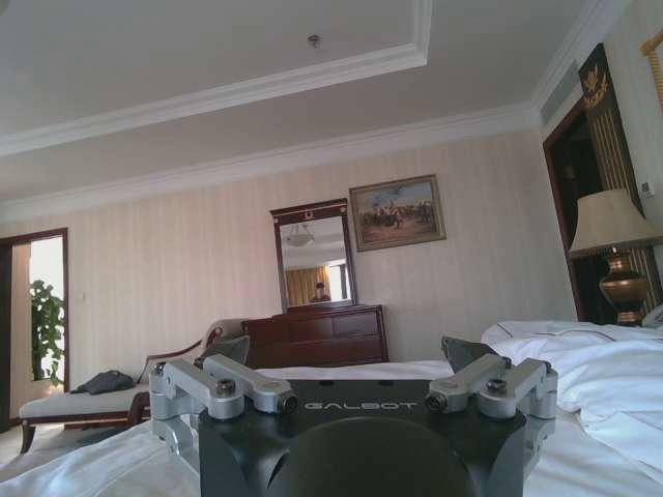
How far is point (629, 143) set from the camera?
2.256 m

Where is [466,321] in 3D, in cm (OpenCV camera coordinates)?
(117.3, 59.6, 341.2)

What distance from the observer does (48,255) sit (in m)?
4.433

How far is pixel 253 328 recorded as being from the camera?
330.0 cm

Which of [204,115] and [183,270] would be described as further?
[183,270]

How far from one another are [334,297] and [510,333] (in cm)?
235.6

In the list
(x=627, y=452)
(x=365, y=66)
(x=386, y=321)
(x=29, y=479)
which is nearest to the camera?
(x=627, y=452)

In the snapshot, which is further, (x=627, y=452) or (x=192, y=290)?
(x=192, y=290)

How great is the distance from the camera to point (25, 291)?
14.867ft

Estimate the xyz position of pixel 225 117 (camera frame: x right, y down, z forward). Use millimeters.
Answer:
(-801, -1049, 3182)

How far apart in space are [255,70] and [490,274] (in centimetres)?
246.2

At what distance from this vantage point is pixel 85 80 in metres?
2.720

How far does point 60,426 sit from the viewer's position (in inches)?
160.16

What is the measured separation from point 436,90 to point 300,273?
6.258ft

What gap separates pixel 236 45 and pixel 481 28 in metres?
1.533

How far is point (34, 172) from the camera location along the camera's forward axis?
374.0cm

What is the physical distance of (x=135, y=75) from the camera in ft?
8.920

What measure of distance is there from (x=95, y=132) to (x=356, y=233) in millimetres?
2302

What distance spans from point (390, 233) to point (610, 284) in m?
1.818

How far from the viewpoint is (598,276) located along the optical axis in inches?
120.29

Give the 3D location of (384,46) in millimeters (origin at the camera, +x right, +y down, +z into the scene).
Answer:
(390, -1392, 2744)

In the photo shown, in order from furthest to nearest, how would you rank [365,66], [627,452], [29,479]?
[365,66]
[29,479]
[627,452]
